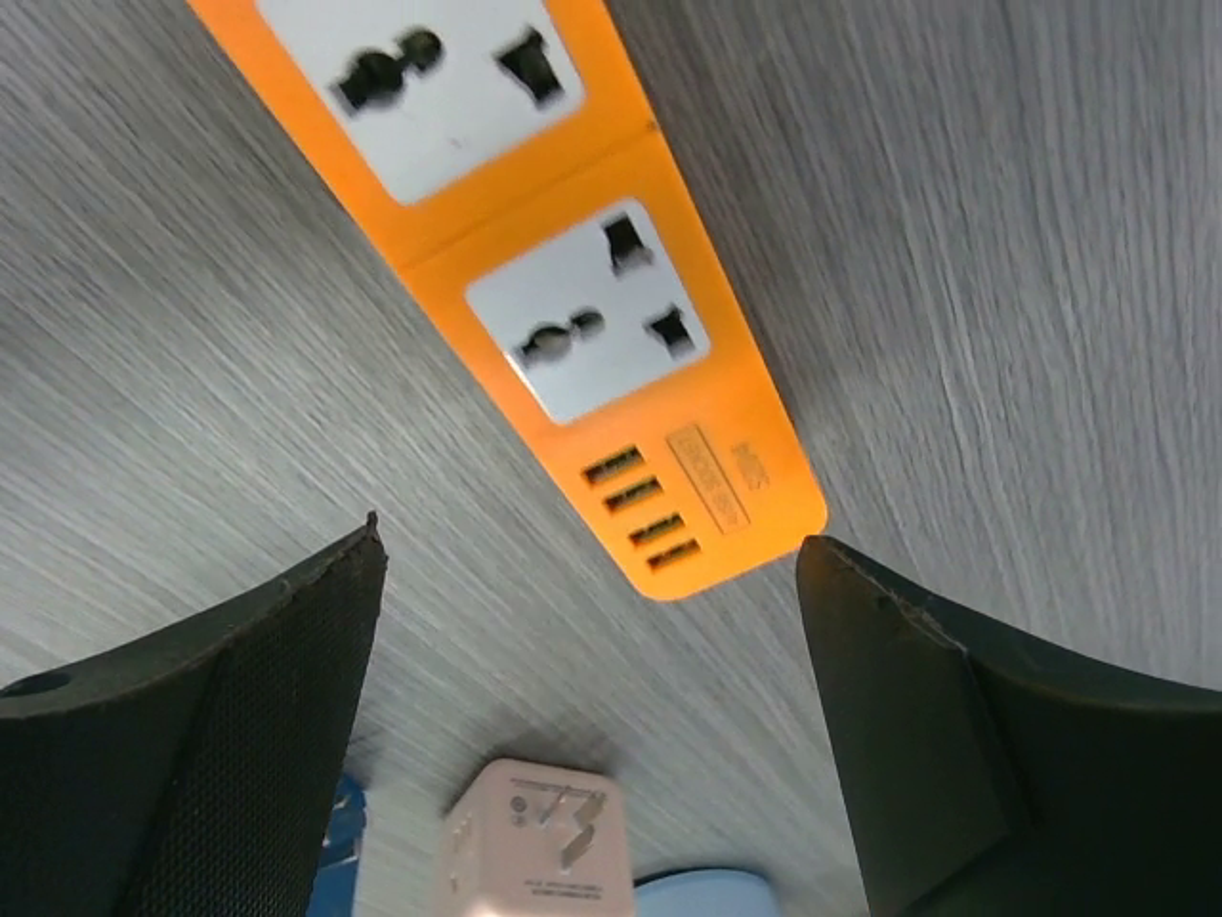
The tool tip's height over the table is 4.5 centimetres.
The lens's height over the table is 15.0 centimetres.
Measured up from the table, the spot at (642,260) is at 3.1 centimetres.
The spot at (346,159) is 3.1 centimetres above the table.
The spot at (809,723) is 0.0 centimetres above the table.
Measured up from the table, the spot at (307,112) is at 3.1 centimetres.
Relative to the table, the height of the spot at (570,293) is 3.1 centimetres.
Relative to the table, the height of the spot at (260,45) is 3.1 centimetres.
